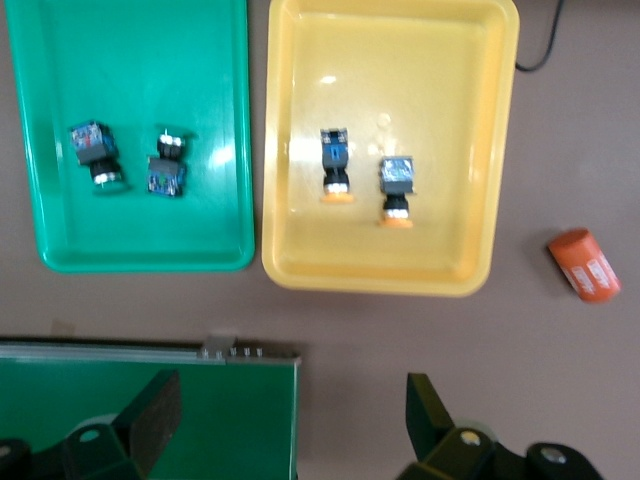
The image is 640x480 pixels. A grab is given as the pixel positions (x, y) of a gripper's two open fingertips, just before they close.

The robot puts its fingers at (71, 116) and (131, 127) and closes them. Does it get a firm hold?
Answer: No

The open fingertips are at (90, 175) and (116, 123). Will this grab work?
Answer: Yes

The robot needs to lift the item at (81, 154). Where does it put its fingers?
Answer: [[62, 148], [123, 114]]

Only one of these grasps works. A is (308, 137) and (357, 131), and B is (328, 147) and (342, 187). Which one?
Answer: A

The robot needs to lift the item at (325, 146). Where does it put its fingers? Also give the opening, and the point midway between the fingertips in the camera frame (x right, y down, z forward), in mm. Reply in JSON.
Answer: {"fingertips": [[314, 169], [355, 166]], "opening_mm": 48, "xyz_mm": [14, -85, 448]}

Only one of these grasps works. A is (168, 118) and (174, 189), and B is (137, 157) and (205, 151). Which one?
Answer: B

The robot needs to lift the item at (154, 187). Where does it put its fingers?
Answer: [[146, 162], [195, 169]]

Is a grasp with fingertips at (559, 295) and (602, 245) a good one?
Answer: Yes

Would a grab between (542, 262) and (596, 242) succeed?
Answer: Yes

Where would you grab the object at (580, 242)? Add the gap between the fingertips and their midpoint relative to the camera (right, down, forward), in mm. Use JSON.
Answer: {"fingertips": [[560, 298], [598, 235]], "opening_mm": 87, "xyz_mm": [312, 32, 467]}

